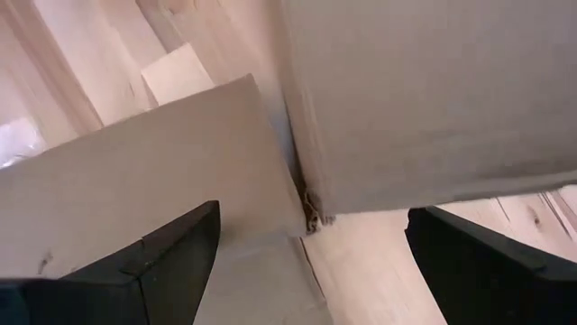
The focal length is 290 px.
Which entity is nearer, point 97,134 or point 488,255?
point 488,255

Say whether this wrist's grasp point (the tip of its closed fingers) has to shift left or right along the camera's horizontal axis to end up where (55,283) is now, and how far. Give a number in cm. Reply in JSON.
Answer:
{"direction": "left", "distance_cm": 4.2}

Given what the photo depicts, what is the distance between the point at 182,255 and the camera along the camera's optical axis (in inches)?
2.93

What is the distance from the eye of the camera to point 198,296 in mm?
87

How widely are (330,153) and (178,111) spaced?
0.121m

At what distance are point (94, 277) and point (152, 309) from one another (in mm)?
14

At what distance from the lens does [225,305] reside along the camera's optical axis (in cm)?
21.5

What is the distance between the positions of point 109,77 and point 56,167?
79mm

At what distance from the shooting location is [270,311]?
21.5cm

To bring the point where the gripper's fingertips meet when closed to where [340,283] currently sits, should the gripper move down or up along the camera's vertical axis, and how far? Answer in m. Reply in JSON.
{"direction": "down", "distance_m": 0.071}

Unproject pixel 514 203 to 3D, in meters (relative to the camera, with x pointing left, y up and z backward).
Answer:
(-0.173, -0.030, -0.220)

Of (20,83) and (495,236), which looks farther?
(20,83)

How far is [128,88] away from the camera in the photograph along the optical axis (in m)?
0.226

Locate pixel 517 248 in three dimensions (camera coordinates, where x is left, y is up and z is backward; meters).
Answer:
(-0.054, -0.020, -0.068)

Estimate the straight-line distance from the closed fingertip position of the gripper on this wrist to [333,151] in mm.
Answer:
120

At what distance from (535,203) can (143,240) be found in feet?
0.880

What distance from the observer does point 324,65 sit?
0.231 m

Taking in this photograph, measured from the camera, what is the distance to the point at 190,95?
0.227m

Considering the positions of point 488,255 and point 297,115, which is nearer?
point 488,255

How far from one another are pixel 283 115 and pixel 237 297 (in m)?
0.144

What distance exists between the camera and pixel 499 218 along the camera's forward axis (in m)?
0.219

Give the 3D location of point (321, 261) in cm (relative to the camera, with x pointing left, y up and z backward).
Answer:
(-2.6, -7.3, -21.8)

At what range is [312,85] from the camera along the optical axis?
0.750 ft

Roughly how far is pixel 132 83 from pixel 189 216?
0.182 m

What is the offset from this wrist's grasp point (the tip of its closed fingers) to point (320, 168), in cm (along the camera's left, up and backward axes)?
(-1.5, 1.5, -11.4)
